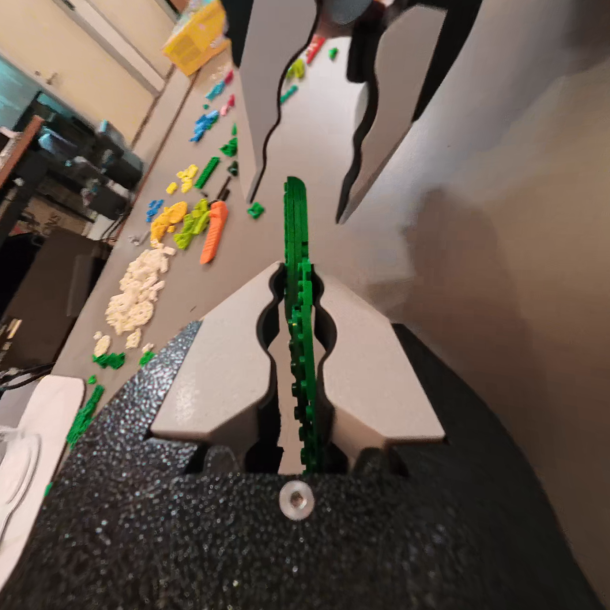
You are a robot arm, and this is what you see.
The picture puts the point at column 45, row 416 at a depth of 37 centimetres.
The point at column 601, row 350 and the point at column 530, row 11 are 23 centimetres apart.
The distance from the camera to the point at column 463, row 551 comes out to 5 centimetres.
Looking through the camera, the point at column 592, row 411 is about 12 centimetres away.
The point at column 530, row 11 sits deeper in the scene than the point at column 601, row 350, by 7 centimetres.
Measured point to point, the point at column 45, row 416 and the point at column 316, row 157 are 46 centimetres apart.
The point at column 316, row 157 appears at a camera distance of 27 centimetres.
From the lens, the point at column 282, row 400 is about 19 centimetres away.
